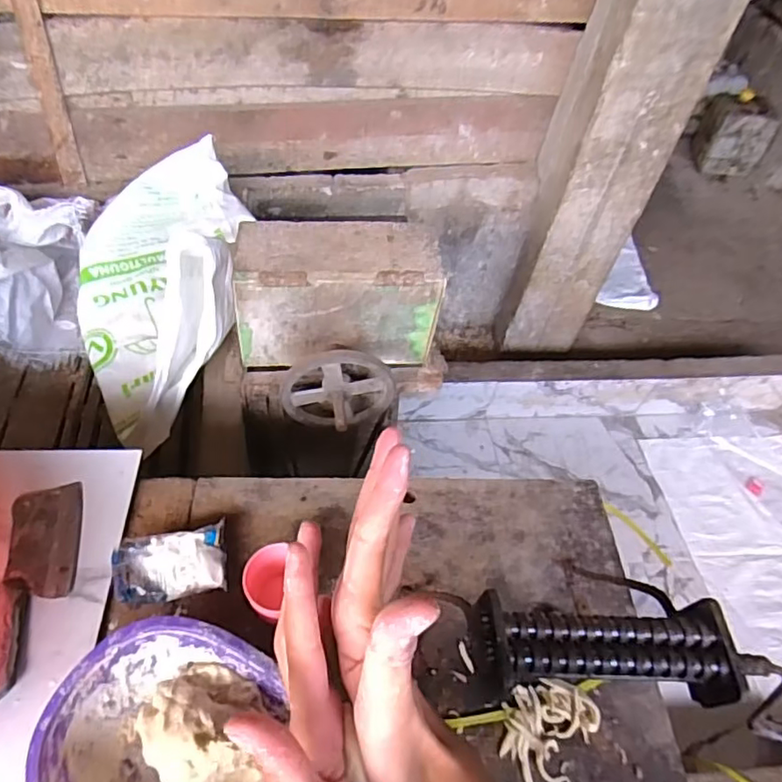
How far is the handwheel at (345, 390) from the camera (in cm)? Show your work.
Endpoints: (278, 390), (397, 390)
Real size ≈ 20.7 cm
Size in pixels = 397 - 278 = 119 px
Focal length ≈ 590 px
Depth = focal length × real size / size in pixels = 590 × 20.7 / 119 = 102.6 cm
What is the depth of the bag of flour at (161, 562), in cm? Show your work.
Endpoints: (112, 577), (225, 555)
Real size ≈ 13.4 cm
Size in pixels = √((225 - 112)² + (577 - 555)²) = 115 px
Depth = focal length × real size / size in pixels = 590 × 13.4 / 115 = 68.7 cm
